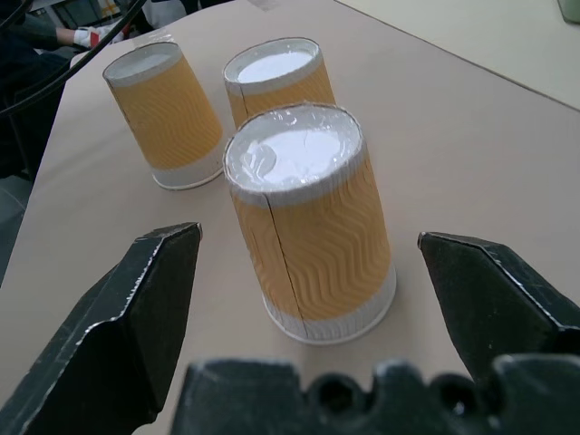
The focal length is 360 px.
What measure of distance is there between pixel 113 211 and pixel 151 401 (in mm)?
259

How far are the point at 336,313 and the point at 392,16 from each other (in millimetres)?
440

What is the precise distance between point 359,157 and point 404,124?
185mm

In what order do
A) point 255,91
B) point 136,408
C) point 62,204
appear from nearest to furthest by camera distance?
1. point 136,408
2. point 255,91
3. point 62,204

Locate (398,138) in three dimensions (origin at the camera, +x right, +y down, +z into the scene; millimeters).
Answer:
(88, -61, 276)

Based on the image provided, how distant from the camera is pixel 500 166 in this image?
23.1 centimetres

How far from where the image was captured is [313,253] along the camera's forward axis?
0.131 metres

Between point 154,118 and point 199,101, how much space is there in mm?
35

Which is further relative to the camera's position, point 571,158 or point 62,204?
point 62,204

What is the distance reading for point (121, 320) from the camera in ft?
0.190

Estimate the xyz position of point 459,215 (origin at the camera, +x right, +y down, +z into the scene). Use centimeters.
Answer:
(10.3, -0.1, 21.0)

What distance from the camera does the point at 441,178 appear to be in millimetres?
235

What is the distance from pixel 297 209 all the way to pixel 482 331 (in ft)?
0.212

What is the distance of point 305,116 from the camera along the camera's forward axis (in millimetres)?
148

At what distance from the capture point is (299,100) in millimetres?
189

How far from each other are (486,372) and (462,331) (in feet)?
0.035

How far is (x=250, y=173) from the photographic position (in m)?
0.128

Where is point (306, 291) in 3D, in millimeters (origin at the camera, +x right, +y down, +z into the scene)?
(9, 30, 144)

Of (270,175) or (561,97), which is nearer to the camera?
(270,175)

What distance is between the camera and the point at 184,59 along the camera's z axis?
0.797 ft

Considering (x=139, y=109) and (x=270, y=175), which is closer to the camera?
(x=270, y=175)

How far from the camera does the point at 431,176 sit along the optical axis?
0.782ft

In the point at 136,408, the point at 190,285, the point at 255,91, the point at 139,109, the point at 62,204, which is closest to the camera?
the point at 136,408
